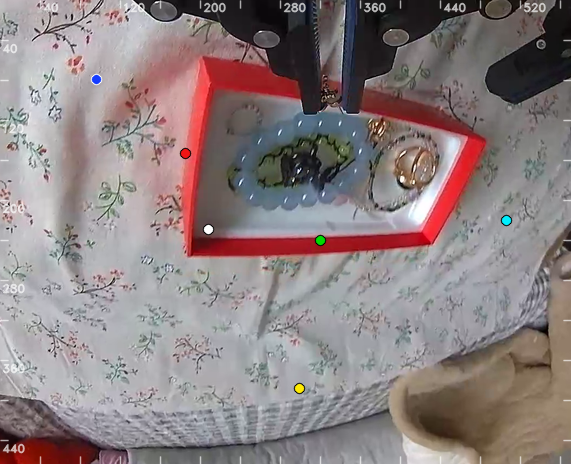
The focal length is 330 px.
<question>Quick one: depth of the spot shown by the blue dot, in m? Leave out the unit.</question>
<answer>0.146</answer>
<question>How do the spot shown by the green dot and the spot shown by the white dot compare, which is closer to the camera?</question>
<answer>spot shown by the white dot</answer>
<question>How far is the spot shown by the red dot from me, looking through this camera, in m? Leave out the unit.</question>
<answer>0.194</answer>
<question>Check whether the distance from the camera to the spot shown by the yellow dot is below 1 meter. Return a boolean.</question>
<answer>true</answer>
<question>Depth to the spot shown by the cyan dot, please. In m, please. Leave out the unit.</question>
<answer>0.340</answer>
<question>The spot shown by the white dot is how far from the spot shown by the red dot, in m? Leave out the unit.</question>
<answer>0.051</answer>
